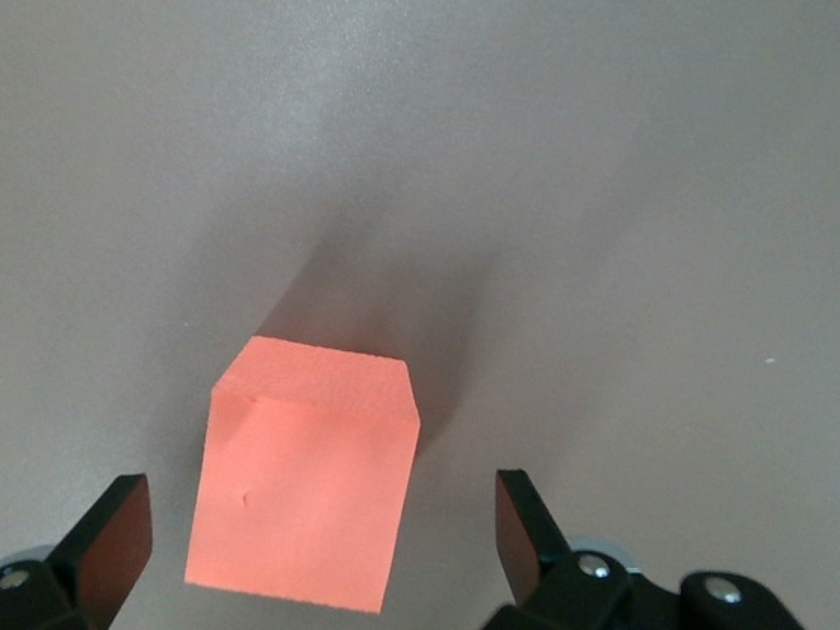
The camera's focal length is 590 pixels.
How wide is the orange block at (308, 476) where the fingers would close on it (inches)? Around 2.3 inches.
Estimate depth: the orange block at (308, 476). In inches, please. Around 6.7 inches.
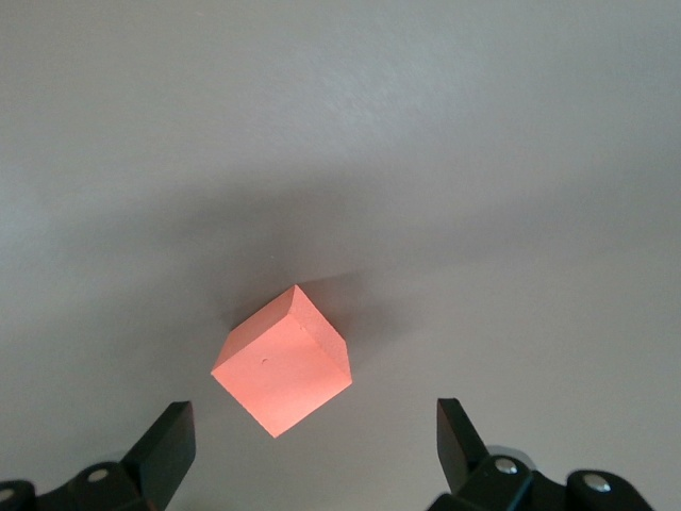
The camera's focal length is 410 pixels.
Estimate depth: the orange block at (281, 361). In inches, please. Around 9.8 inches.
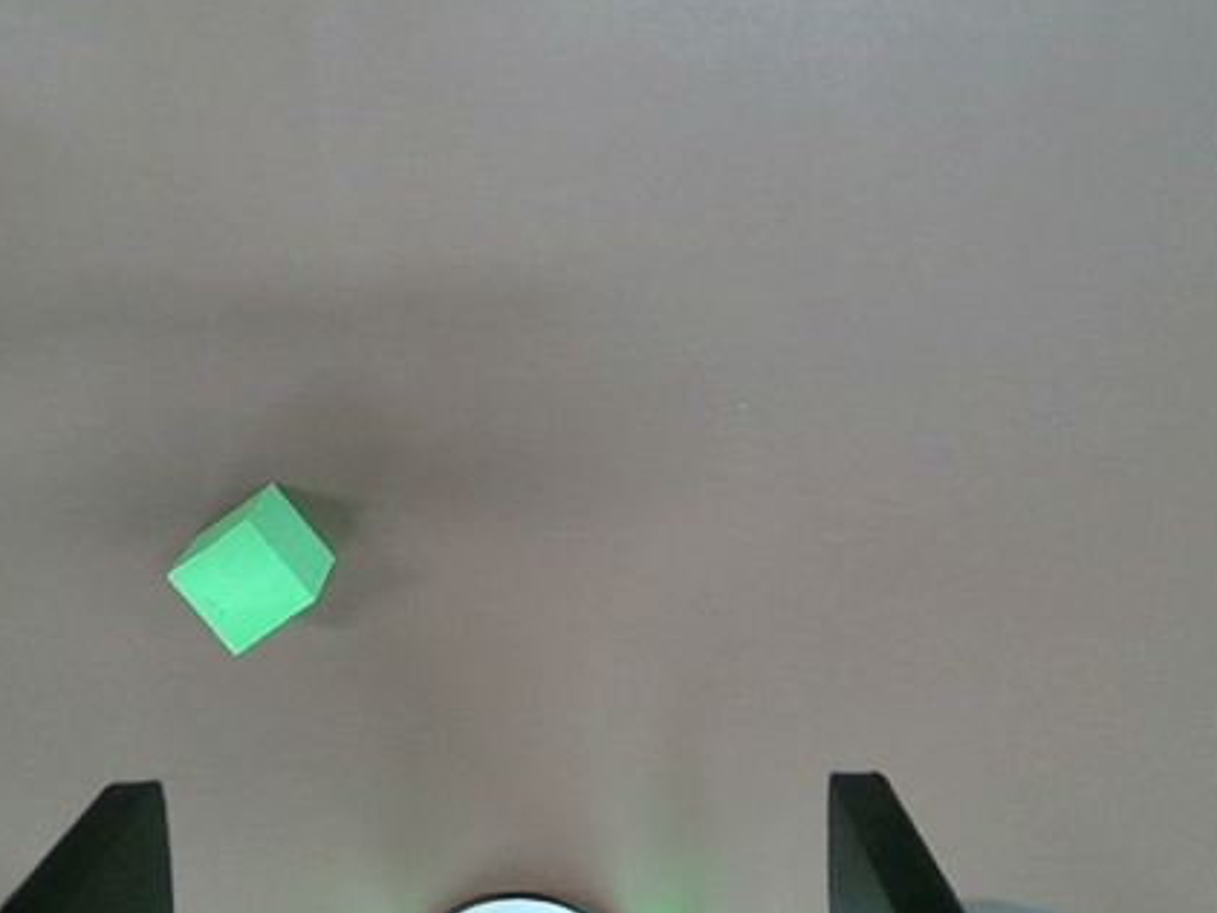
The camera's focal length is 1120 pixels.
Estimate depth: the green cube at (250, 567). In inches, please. Around 24.5 inches.
